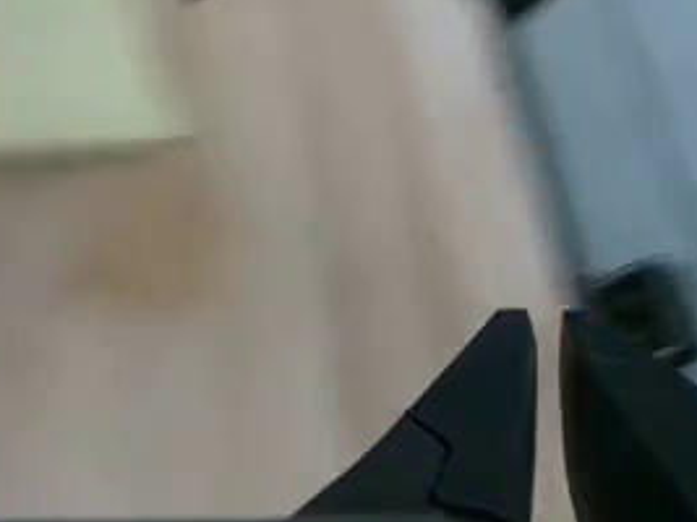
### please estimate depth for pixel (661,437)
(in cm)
6.9 cm.

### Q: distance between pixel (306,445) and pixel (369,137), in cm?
14.1 cm.

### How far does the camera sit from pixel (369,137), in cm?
36.4 cm.

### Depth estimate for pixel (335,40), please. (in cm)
38.2 cm.

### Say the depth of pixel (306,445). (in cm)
28.2 cm.

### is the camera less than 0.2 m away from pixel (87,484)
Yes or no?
No.

